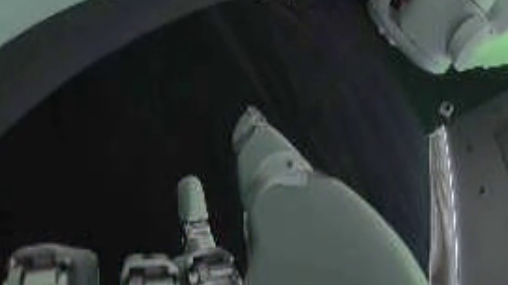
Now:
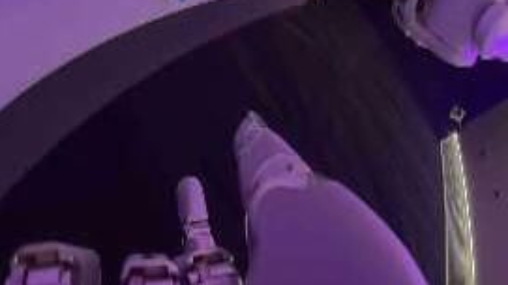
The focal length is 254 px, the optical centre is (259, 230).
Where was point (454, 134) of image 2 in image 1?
[442, 129]
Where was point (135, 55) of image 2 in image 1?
[112, 20]
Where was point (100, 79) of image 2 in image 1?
[74, 43]
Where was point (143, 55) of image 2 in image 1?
[120, 21]
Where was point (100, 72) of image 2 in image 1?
[74, 35]
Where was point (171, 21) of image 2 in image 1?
out of view
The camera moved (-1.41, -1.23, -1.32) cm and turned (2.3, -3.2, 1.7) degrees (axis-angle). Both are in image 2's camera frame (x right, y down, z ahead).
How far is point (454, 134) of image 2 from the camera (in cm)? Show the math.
In image 1: (442, 129)
Lens distortion: too large to triangulate
Depth ≈ 185.8 cm
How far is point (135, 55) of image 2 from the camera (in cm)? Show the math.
In image 1: (112, 20)
Lens distortion: too large to triangulate
Depth ≈ 26.0 cm
